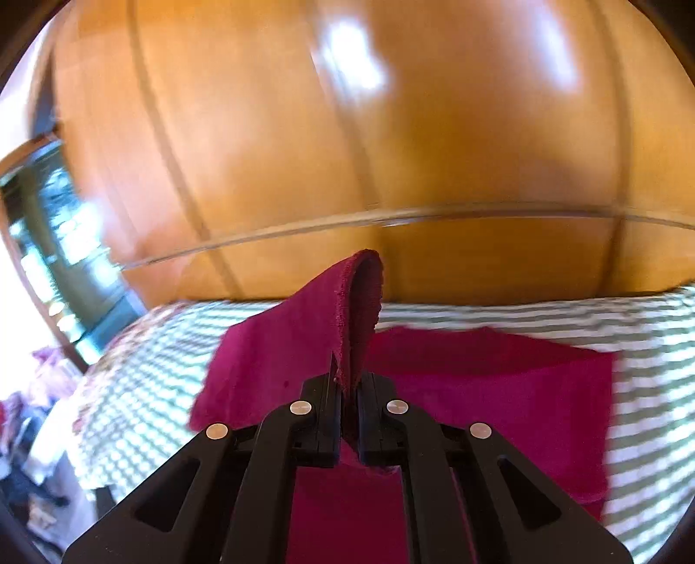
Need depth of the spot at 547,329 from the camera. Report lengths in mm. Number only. 285
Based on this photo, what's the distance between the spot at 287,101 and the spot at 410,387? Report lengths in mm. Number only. 392
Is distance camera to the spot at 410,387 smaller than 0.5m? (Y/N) Y
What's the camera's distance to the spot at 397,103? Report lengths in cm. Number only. 27
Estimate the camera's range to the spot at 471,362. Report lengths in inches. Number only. 11
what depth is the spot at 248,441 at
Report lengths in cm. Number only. 6
